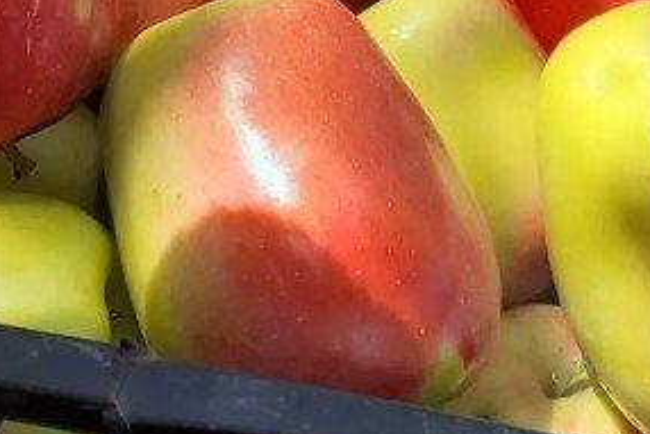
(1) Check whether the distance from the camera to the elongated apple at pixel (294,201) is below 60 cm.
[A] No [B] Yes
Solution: [B]
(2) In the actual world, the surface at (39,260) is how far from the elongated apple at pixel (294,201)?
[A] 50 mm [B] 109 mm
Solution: [A]
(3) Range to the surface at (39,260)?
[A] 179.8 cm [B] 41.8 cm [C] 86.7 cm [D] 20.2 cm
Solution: [B]
